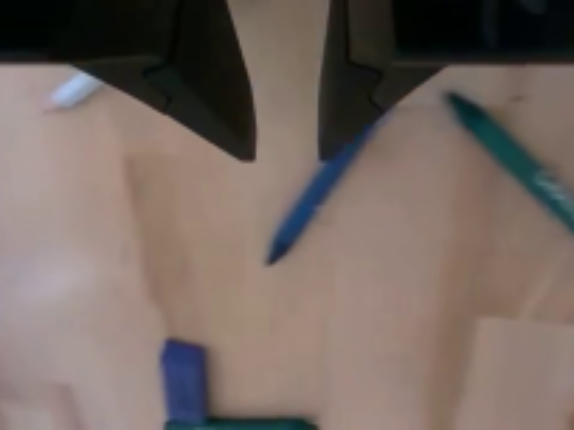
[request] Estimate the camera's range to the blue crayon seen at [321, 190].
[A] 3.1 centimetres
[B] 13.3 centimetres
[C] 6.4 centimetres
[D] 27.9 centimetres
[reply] B
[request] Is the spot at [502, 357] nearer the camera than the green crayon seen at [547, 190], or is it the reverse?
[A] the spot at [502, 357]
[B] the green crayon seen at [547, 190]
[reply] B
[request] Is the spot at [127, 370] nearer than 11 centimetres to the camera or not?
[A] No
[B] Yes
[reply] A
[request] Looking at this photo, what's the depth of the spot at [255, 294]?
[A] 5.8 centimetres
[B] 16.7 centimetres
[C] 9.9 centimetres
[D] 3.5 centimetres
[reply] B
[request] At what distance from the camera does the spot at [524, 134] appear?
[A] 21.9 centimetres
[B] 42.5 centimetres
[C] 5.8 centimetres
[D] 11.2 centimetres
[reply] D
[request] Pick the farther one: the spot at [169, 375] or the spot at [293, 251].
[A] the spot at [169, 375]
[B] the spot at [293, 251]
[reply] A
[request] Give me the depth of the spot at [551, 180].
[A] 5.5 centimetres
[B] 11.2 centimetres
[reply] B
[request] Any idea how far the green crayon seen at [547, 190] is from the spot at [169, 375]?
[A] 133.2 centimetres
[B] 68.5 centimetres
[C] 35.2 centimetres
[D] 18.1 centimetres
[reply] D
